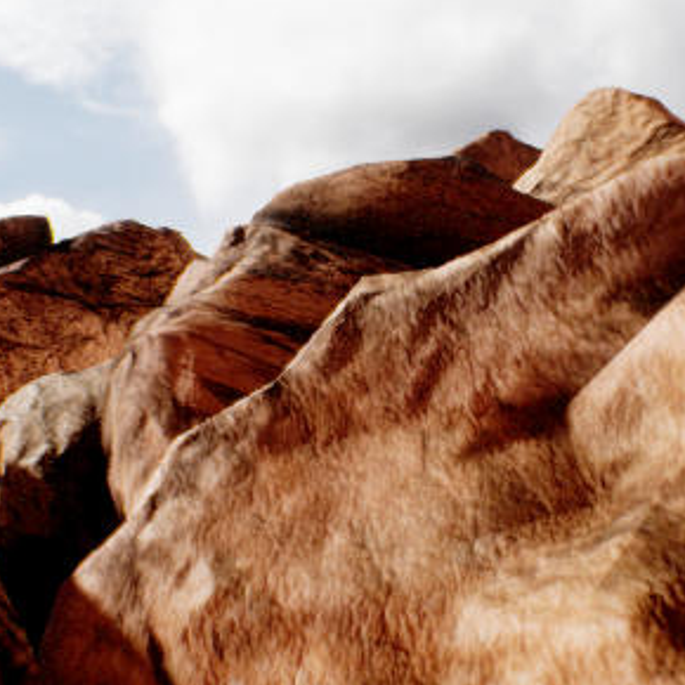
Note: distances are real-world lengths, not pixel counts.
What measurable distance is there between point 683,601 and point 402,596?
5.50 feet

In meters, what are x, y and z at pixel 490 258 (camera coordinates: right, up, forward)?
(1.06, 0.59, 5.26)

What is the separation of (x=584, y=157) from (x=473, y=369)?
143ft

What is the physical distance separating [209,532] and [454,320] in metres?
2.32

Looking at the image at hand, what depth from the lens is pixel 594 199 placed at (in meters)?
4.74

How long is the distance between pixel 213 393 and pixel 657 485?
627 centimetres

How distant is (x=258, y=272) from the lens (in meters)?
12.1

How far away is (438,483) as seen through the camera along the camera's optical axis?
499 centimetres

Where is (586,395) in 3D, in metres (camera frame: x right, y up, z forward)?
(1.53, -0.33, 4.56)

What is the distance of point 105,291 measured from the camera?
3885 centimetres

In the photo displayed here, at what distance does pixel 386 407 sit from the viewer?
18.3 feet

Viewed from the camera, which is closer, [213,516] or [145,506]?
[213,516]

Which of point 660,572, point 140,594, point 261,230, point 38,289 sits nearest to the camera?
point 660,572

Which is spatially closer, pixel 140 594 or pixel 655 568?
pixel 655 568

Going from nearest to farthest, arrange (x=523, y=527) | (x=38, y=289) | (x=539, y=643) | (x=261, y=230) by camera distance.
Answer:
(x=539, y=643), (x=523, y=527), (x=261, y=230), (x=38, y=289)

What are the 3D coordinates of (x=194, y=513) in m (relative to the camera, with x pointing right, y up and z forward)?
(-1.07, -1.28, 5.71)

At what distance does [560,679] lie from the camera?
3584mm

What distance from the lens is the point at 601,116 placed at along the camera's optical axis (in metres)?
46.4

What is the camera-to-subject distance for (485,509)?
183 inches

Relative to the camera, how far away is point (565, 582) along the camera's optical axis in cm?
385

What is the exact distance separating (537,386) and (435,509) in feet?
3.43

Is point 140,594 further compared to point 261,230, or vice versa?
point 261,230

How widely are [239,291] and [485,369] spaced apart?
6896 mm
